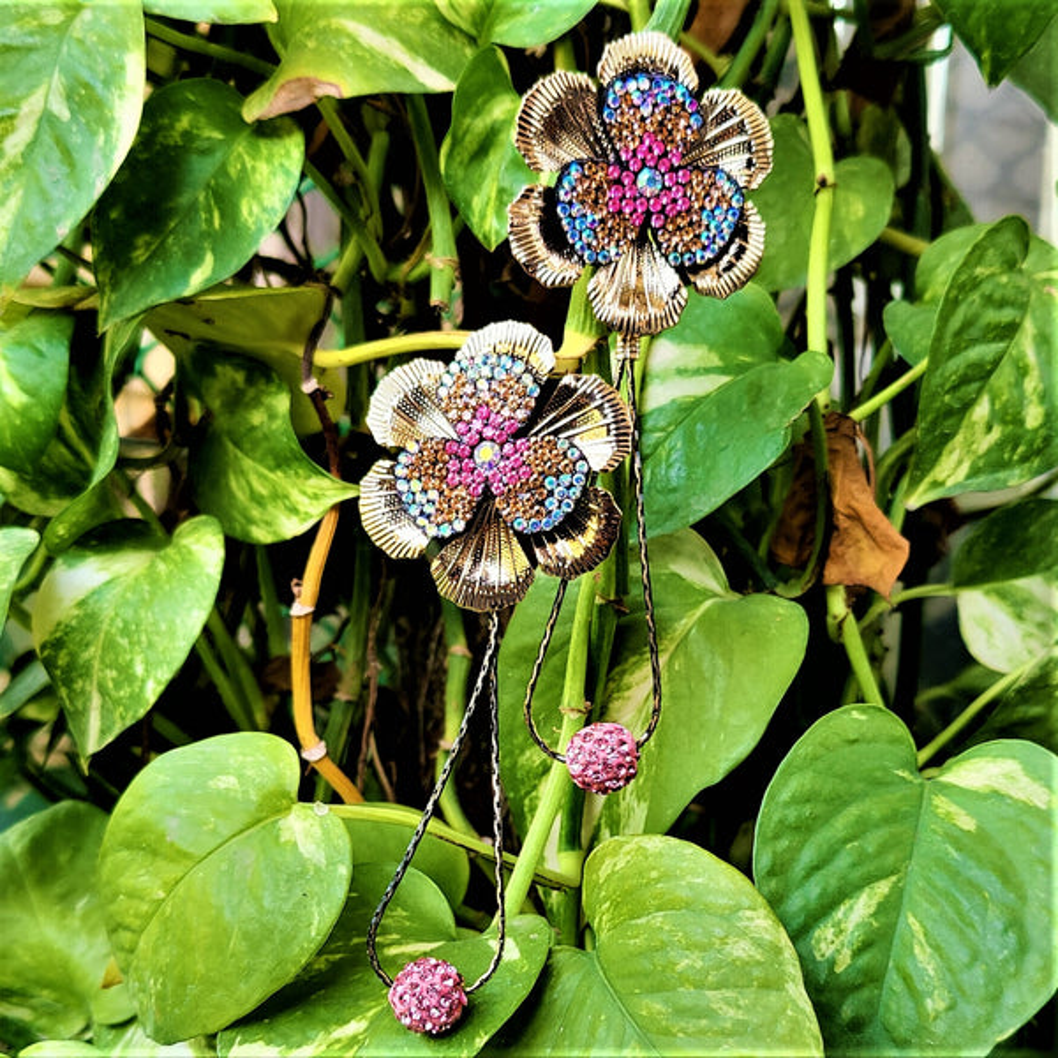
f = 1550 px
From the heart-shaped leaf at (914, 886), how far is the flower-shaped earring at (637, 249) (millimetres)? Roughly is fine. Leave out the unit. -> 94
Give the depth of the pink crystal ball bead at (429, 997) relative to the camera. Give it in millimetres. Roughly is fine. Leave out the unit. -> 196
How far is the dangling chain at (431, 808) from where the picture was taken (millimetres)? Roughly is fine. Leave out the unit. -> 209
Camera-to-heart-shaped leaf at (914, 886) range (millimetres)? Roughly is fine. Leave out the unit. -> 209
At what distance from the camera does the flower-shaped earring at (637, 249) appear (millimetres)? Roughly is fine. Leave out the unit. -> 208
